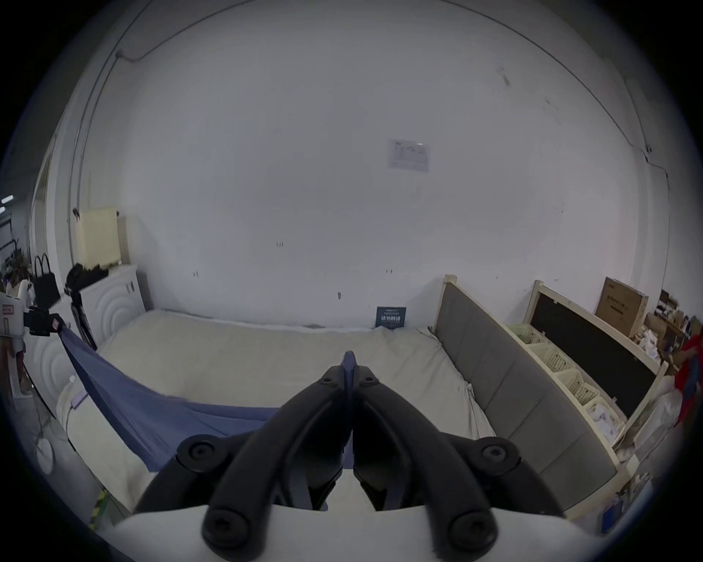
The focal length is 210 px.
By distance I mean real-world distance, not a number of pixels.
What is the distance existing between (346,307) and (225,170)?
1.100m

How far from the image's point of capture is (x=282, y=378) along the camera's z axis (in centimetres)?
75.8

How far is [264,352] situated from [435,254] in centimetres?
103.9

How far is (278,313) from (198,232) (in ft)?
2.467

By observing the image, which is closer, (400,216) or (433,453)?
(433,453)

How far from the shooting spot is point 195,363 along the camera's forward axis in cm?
73.4

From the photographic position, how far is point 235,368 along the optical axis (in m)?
0.764

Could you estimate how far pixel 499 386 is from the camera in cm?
51.0

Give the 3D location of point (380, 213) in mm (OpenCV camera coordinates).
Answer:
(155, -360, 1052)

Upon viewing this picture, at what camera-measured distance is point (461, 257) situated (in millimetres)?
1118

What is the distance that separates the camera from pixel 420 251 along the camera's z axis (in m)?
1.113

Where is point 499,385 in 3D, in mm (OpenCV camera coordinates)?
(484, 339, 513)

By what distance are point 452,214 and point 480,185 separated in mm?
270

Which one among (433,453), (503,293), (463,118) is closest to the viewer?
(433,453)

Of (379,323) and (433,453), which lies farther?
(379,323)

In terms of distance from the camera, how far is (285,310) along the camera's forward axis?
4.028ft

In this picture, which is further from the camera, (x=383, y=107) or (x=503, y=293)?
(x=503, y=293)

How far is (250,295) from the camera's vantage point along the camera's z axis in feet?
3.929

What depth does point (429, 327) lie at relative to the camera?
3.851 ft

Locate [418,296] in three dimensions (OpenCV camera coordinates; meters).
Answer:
(0.398, 0.090, 1.196)

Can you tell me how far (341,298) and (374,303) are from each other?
0.633 feet

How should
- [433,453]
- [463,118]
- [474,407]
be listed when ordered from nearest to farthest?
[433,453], [474,407], [463,118]

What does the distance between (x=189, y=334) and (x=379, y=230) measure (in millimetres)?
1222
